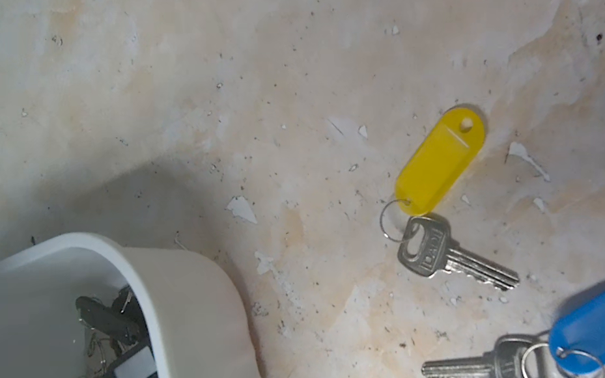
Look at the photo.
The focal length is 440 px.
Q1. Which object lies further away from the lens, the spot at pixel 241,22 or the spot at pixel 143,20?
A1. The spot at pixel 143,20

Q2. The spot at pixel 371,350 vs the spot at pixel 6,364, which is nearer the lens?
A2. The spot at pixel 371,350

